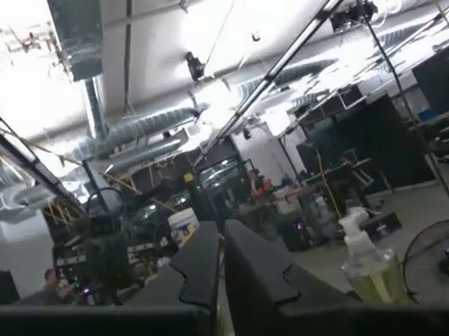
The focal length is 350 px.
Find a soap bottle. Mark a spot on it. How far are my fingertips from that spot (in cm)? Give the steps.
Where the fingertips would meet: pixel (221, 234), depth ≈ 10.9 cm
Soap bottle: pixel (372, 268), depth ≈ 38.4 cm
Forward = object depth − fingertip depth = 38.4 − 10.9 = 27.5 cm
Right of the fingertips ≈ 19.6 cm
Down from the fingertips ≈ 8.6 cm
Distance = √(forward² + right² + down²) = √(27.5² + 19.6² + 8.6²) = 34.8 cm
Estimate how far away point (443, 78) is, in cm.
246.4
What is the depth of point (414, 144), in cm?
487.8
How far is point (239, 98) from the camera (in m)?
5.327
